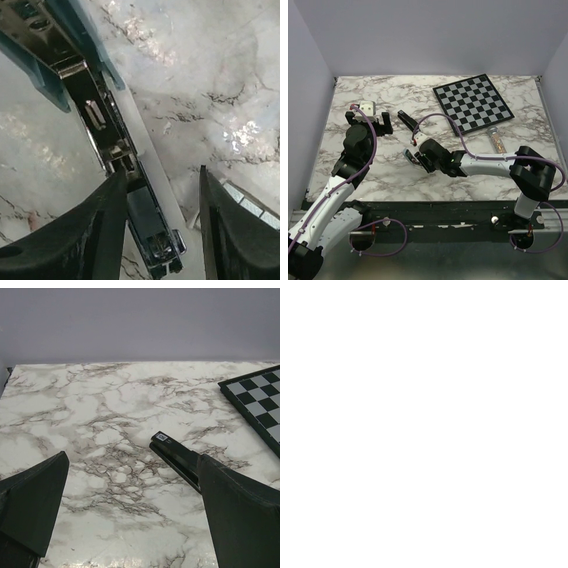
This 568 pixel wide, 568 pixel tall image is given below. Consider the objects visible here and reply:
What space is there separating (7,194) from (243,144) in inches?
4.76

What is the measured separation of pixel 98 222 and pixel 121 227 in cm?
3.7

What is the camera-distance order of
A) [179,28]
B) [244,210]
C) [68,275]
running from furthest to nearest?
[179,28], [244,210], [68,275]

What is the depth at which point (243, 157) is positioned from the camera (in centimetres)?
18.7

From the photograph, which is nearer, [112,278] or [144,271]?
[112,278]

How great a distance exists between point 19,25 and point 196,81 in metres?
0.10

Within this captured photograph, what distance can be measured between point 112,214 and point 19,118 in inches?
3.73

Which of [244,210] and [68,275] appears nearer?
[68,275]

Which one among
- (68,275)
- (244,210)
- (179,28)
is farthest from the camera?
(179,28)

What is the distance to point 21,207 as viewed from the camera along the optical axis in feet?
0.64

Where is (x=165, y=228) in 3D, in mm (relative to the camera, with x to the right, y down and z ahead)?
(12, 40, 168)

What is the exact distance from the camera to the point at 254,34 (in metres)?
0.18

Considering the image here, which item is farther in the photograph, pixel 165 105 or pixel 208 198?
pixel 165 105

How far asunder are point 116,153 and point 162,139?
0.113ft

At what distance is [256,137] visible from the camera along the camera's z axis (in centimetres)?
18.6

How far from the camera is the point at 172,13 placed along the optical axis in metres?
0.18

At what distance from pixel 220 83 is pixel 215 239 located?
11.0 cm

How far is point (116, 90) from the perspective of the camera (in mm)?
186

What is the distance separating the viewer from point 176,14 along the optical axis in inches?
7.16

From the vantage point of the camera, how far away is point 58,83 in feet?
0.50

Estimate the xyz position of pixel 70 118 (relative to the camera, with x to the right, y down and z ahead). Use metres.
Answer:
(-0.034, -0.011, 0.189)

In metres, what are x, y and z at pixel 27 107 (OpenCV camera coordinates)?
(-0.055, -0.016, 0.189)

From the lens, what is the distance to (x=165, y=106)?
0.611 ft
